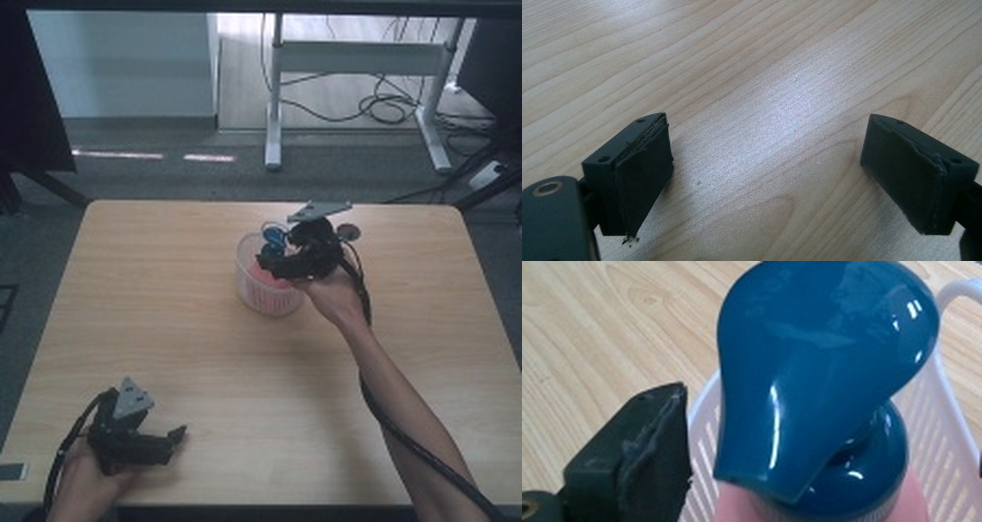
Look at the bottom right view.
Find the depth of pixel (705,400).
roughly 0.150m
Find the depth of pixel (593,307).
roughly 0.339m
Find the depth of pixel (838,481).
roughly 0.094m
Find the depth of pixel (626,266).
roughly 0.366m
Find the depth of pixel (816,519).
roughly 0.097m
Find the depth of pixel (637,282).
roughly 0.351m
